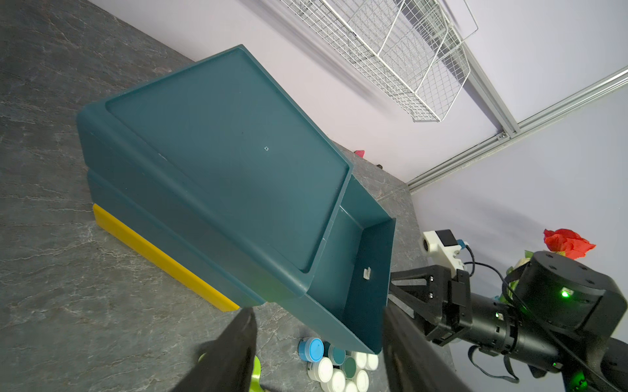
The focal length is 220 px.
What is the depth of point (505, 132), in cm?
72.6
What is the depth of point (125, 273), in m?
0.287
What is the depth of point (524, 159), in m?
0.706
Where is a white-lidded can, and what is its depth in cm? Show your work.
Position in the image: (319, 369)
Edge pixels: (308, 375), (333, 367)
Apparent size = sqrt((333 - 308)**2 + (375 - 367)**2) = 26 px
Physical size ~ 4.3 cm
Distance = focal length * physical size / apparent size = 220 * 4.3 / 26 = 36.4 cm
